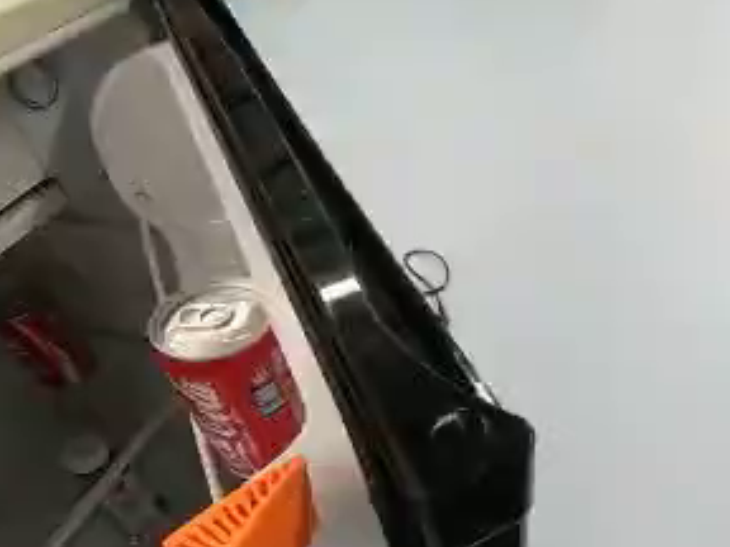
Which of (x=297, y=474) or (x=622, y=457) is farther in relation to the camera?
(x=622, y=457)

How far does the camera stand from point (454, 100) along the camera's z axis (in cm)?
212.4

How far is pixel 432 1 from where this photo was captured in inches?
112.60

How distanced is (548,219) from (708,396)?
0.66 metres

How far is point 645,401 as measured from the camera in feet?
3.44

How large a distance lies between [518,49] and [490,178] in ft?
3.05

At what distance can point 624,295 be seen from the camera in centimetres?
128.6

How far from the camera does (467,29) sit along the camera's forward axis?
258.6cm

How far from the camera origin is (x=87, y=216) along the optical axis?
2.190 ft

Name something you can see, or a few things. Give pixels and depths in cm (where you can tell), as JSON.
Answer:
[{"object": "floor", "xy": [690, 219], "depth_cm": 146.2}, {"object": "red drink can", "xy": [229, 381]}]

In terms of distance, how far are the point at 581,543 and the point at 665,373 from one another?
41.5 centimetres

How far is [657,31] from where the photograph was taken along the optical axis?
7.943 feet

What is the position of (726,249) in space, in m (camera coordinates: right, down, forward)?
(0.879, -0.074, 1.348)

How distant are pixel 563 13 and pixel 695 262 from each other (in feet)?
5.61

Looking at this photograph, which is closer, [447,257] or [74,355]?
[74,355]

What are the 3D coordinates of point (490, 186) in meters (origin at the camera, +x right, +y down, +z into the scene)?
(0.342, -0.243, 1.695)

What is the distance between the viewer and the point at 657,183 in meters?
1.61

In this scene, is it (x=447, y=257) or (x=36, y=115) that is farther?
(x=447, y=257)
